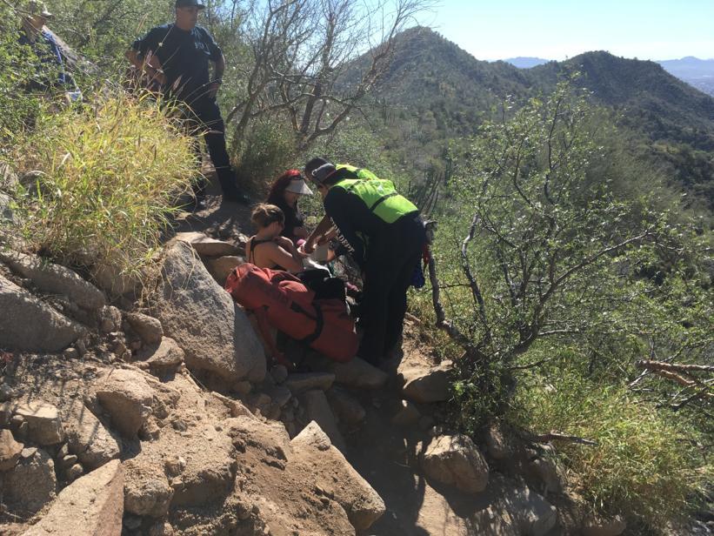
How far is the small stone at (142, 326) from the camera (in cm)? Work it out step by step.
Edge pixels: (127, 312), (158, 343)
True size ~ 20.9 cm
Size in the image = sqrt((158 - 127)**2 + (343 - 312)**2) = 44 px
Focal length ~ 540 px
Depth = focal length * true size / size in the image = 540 * 20.9 / 44 = 256.5 cm
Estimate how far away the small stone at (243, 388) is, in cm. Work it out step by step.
Edge pixels: (231, 388), (253, 388)
True size ~ 11.5 cm
Size in the image = 253 - 231 = 22 px
Depth = focal length * true size / size in the image = 540 * 11.5 / 22 = 282.3 cm
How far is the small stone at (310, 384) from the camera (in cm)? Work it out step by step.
Edge pixels: (284, 384), (334, 381)
True size ~ 30.2 cm
Size in the image = sqrt((334 - 284)**2 + (384 - 381)**2) = 50 px
Depth = focal length * true size / size in the image = 540 * 30.2 / 50 = 326.2 cm
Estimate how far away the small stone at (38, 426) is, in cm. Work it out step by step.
Edge pixels: (15, 414), (59, 414)
True size ~ 14.2 cm
Size in the image = 59 - 15 = 44 px
Depth = focal length * true size / size in the image = 540 * 14.2 / 44 = 174.3 cm
